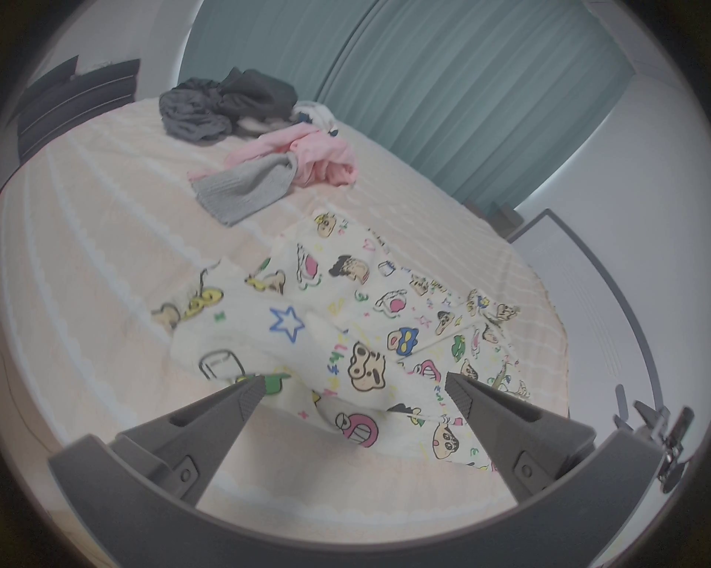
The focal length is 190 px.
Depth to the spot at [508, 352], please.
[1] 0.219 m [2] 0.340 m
2
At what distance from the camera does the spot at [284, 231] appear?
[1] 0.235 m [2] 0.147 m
1
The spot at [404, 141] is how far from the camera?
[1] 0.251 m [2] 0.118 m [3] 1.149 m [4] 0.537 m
3
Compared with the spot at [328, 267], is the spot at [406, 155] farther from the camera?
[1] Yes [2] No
1
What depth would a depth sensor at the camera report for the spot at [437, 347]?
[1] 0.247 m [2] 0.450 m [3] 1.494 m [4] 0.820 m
1
